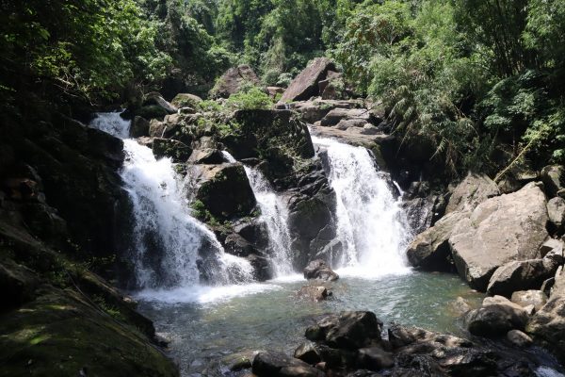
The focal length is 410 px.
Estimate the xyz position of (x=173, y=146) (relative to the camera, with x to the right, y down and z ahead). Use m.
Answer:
(-4.81, -1.85, 18.03)

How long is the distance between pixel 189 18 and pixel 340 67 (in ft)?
44.4

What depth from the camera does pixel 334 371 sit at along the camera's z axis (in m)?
7.32

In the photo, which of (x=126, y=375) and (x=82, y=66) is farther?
(x=82, y=66)

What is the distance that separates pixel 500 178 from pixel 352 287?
7.79m

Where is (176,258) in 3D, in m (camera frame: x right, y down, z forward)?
(-3.82, 2.53, 14.70)

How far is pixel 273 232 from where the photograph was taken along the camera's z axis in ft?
55.2

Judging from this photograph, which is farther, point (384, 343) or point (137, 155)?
point (137, 155)

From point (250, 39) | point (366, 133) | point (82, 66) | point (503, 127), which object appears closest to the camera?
point (82, 66)

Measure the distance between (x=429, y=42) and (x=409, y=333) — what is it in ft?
52.9

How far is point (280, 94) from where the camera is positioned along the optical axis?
115 feet

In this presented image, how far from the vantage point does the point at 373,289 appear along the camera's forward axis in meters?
13.3

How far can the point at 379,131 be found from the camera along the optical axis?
2361 cm

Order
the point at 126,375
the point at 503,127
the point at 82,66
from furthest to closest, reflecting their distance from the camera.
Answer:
the point at 503,127 → the point at 82,66 → the point at 126,375

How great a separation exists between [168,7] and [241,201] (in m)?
24.1

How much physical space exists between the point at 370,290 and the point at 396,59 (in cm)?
1203

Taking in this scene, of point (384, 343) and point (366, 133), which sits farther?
point (366, 133)

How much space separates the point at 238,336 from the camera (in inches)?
369

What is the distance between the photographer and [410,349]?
7.98 metres

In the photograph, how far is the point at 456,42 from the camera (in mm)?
18594

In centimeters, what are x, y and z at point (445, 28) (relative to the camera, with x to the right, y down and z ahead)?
(738, -721, 1841)

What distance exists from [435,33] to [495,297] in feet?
50.2

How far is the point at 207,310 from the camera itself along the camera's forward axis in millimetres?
11523
